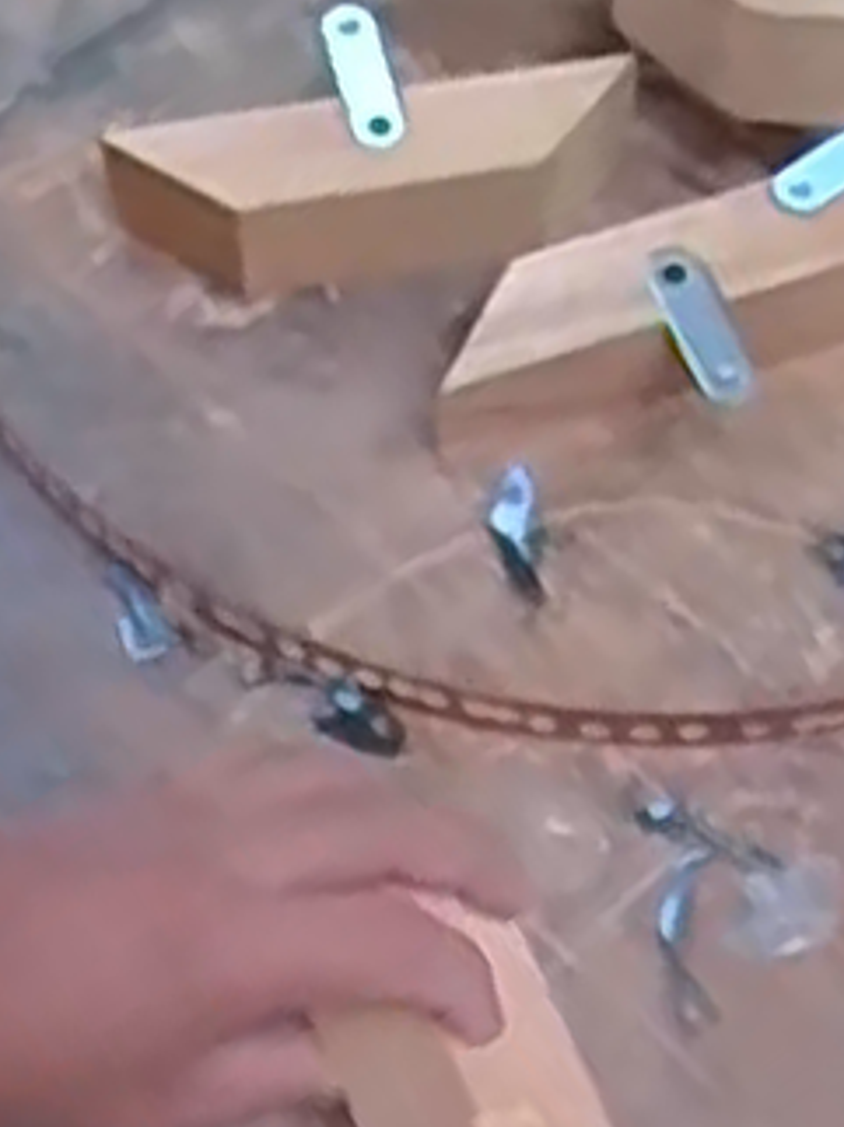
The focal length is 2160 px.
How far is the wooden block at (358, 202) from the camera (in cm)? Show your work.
Edge pixels: (111, 200), (626, 126)
Actual size ≈ 15.4 cm
Size in pixels = √((626 − 111)² + (200 − 126)²) = 520 px
Distance from the camera = focal length × actual size / size in pixels = 2160 × 15.4 / 520 = 64.0 cm
